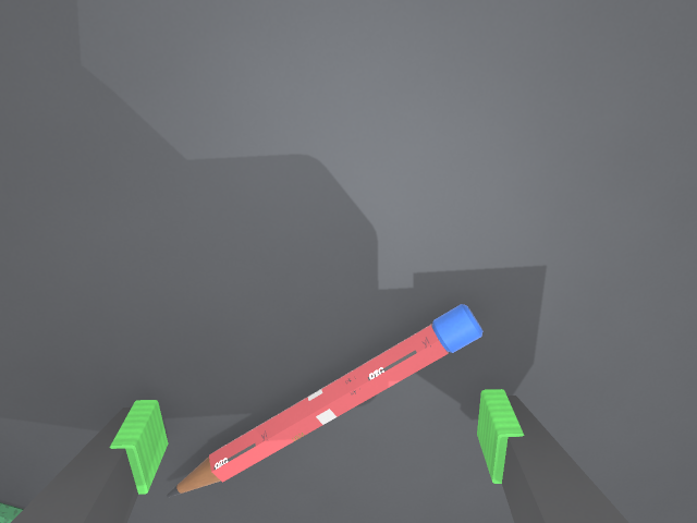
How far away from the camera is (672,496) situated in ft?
0.56

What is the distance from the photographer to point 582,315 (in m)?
0.14

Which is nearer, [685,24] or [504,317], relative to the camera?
[685,24]

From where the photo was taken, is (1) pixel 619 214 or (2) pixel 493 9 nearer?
(2) pixel 493 9

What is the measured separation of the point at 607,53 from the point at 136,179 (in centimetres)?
11.1

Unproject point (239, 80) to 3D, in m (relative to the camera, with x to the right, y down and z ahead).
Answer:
(-0.024, -0.040, 0.112)

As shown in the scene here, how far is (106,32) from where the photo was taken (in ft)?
0.35

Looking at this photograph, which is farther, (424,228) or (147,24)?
(424,228)

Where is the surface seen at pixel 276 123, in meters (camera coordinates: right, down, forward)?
(-0.017, -0.031, 0.116)

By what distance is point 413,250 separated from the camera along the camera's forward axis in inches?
5.12

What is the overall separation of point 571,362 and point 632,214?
45 millimetres

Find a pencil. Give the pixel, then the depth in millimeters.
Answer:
(337, 398), 137 millimeters

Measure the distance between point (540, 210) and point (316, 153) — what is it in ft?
0.19

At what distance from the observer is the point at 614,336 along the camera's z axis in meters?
0.14

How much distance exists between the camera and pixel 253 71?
0.365ft

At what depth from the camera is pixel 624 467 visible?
164 millimetres

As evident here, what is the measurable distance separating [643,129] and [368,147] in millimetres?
65

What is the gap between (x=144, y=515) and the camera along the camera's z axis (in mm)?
163
